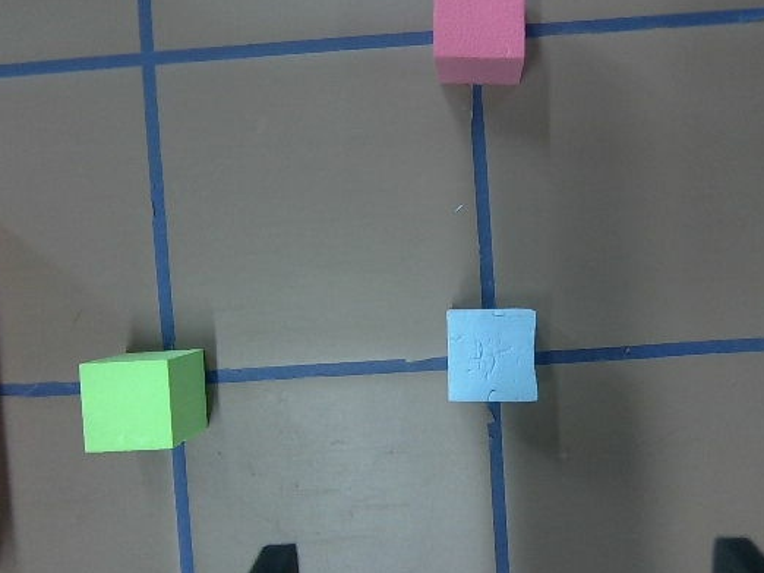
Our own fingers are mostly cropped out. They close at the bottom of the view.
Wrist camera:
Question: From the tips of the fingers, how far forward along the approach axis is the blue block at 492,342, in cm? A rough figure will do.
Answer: around 29 cm

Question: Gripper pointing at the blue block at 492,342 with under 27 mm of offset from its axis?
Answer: yes

